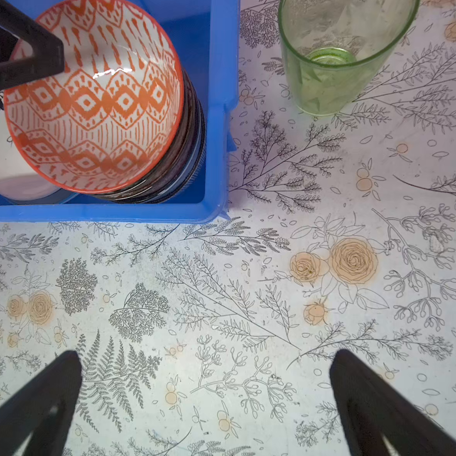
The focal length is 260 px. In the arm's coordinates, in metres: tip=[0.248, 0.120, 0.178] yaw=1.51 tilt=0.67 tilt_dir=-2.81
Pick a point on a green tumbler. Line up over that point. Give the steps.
Green tumbler: pixel (333, 73)
Spot straight below the gripper: (253, 299)
Error right in the image ~ 0.067 m
Error up in the image ~ 0.151 m
Image right, in the arm's axes = (cos(yaw), sin(yaw)) = (cos(1.51), sin(1.51)) = (0.061, 0.998)
Image up, in the arm's axes = (-sin(yaw), cos(yaw)) = (-0.998, 0.061)
Move = error right * image right + error up * image up = 0.067 * (0.061, 0.998) + 0.151 * (-0.998, 0.061) = (-0.147, 0.076) m
New position = tip + move = (0.248, 0.120) + (-0.147, 0.076) = (0.101, 0.196) m
Length of the move = sqrt((-0.147)**2 + 0.076**2) = 0.165 m
Lined up to begin with (within 0.02 m)? 0.165 >= 0.02, so no
